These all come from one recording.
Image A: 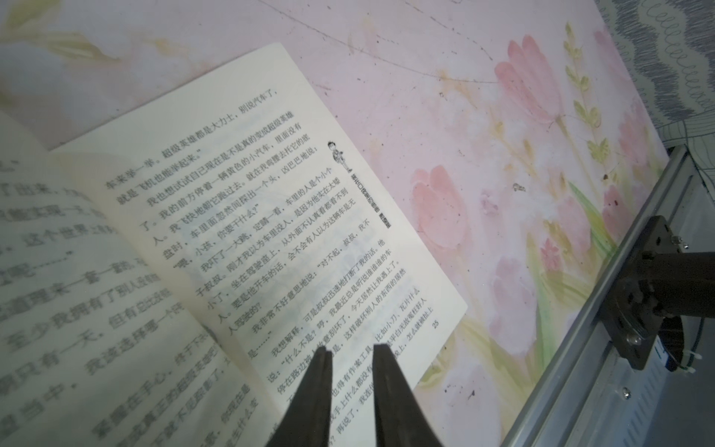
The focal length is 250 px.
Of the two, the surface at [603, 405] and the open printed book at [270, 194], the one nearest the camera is the open printed book at [270, 194].
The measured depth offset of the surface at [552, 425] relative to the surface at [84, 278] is 11 centimetres.
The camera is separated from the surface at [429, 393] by 17 centimetres.
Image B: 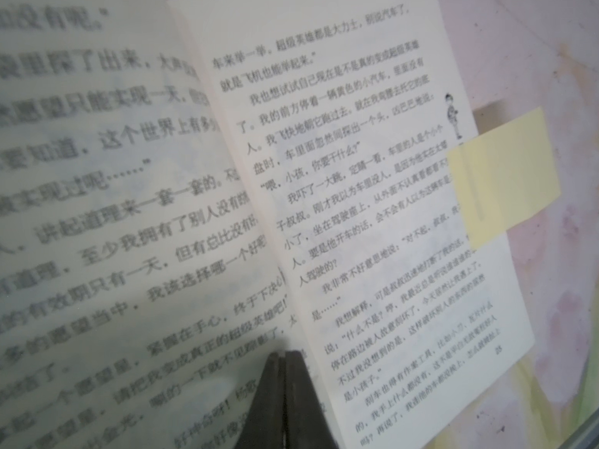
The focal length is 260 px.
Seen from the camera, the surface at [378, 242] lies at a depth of 12 centimetres.
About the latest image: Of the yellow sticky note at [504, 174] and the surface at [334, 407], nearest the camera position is the surface at [334, 407].
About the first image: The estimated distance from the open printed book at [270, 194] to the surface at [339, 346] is 9 centimetres.
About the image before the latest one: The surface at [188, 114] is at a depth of 14 centimetres.
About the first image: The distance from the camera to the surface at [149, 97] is 14 centimetres.
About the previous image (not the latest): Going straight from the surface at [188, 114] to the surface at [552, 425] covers 34 centimetres.
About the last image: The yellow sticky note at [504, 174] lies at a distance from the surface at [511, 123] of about 3 centimetres.
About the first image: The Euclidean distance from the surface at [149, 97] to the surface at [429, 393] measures 24 centimetres.
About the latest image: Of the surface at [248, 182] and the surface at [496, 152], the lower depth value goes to the surface at [248, 182].
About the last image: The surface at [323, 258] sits 11 centimetres from the camera.
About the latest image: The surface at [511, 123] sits 15 centimetres from the camera.
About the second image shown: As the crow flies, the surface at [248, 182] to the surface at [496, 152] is 13 centimetres.
